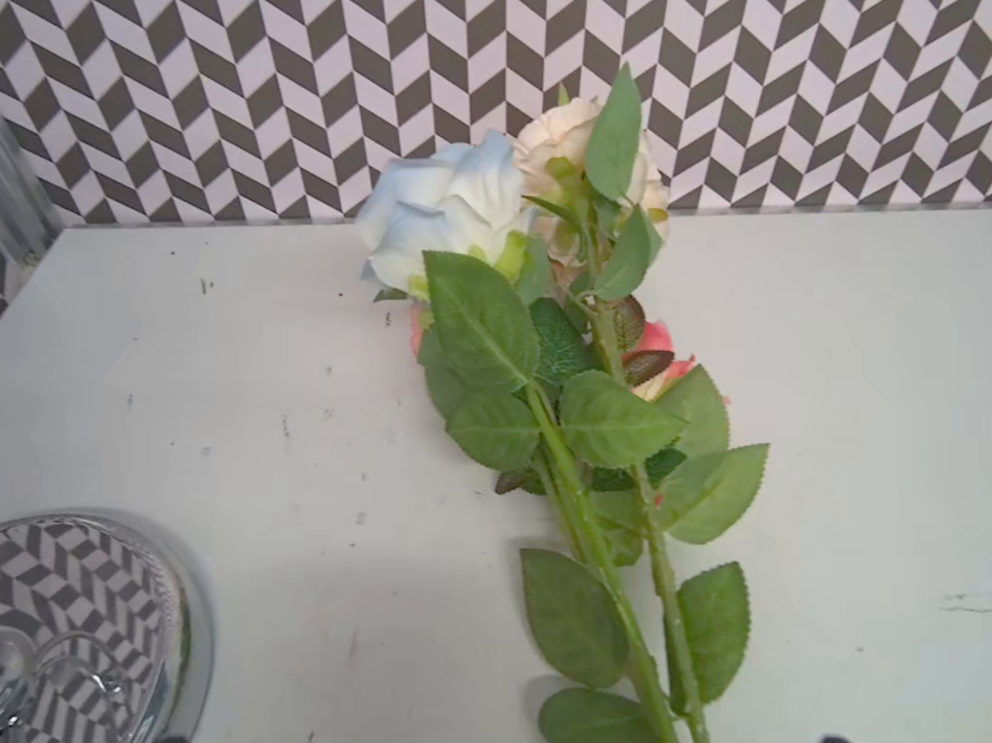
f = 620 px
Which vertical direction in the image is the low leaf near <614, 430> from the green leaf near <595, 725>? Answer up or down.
up
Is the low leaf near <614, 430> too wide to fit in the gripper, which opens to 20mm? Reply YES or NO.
YES
